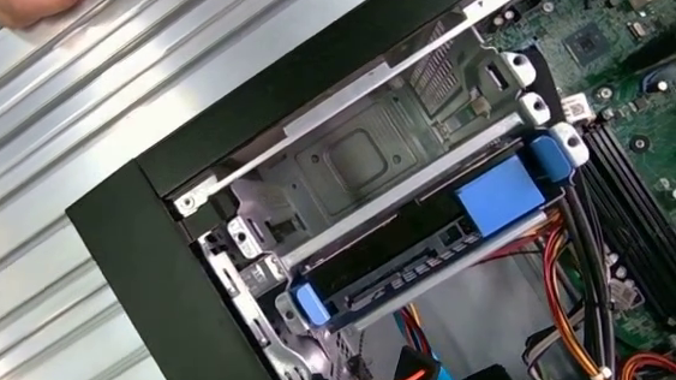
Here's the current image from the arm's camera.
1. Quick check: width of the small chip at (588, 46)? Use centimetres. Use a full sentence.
The real width of the small chip at (588, 46) is roughly 2.2 cm.
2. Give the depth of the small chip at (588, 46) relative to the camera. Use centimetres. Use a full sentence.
The range from the camera to the small chip at (588, 46) is 30.1 cm.
